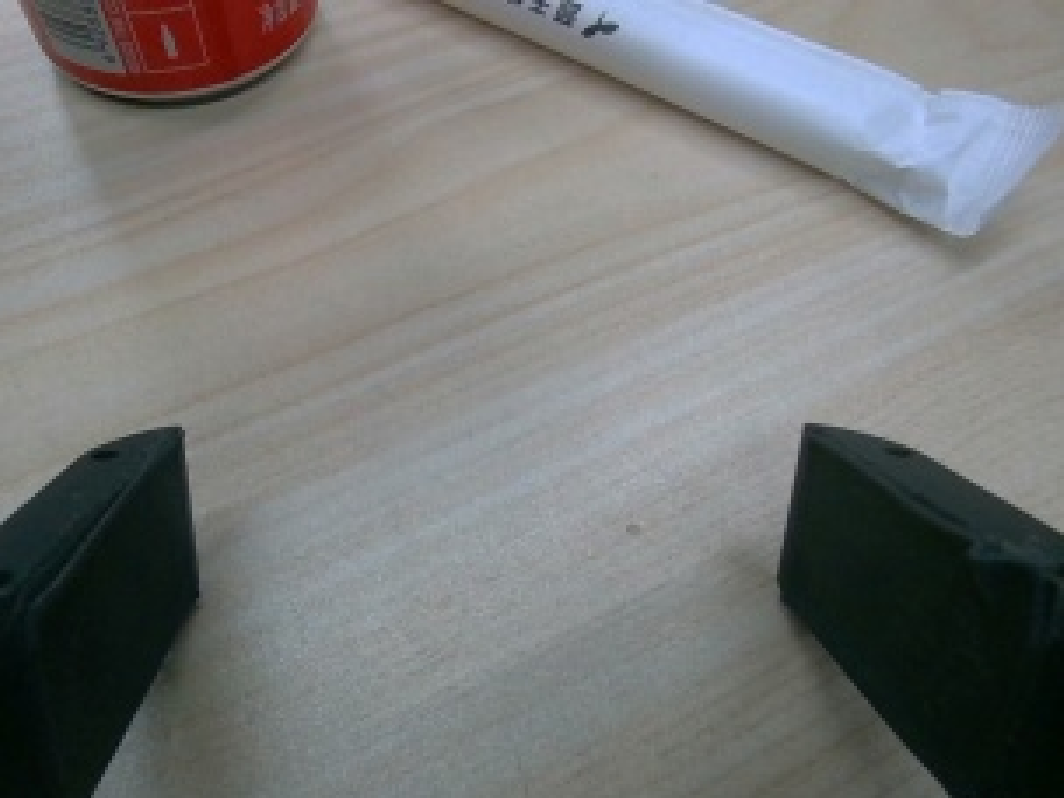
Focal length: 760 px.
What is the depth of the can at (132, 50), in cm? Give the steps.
Real span ~ 4.5 cm
Opposite edges: (43, 50), (292, 50)
Apparent span = 292 - 43 = 249 px
Distance = focal length * real span / apparent span = 760 * 4.5 / 249 = 13.7 cm
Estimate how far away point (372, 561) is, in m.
0.103
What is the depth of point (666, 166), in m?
0.140
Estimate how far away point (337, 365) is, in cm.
11.8
